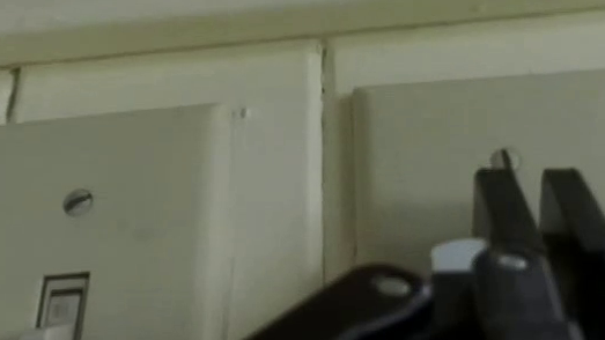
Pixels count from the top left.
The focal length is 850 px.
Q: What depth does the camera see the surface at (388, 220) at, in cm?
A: 18.6 centimetres
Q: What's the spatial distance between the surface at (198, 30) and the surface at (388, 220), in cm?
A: 7.2 centimetres
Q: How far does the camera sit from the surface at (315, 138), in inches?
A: 8.1 inches
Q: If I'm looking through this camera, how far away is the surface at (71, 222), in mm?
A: 201 millimetres
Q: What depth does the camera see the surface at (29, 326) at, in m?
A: 0.189 metres
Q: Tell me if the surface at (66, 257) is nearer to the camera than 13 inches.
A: yes
